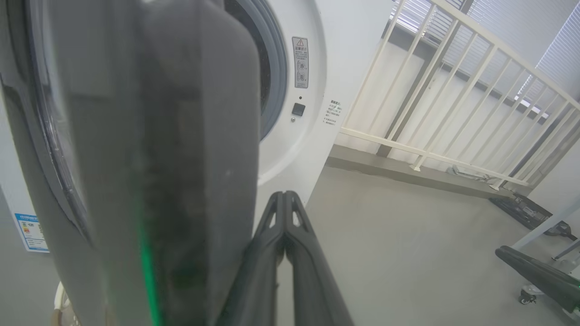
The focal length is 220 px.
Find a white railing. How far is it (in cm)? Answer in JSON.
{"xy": [494, 152], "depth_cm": 146.3}
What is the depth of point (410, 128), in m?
1.367
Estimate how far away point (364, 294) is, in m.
0.644
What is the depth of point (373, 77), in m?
1.219
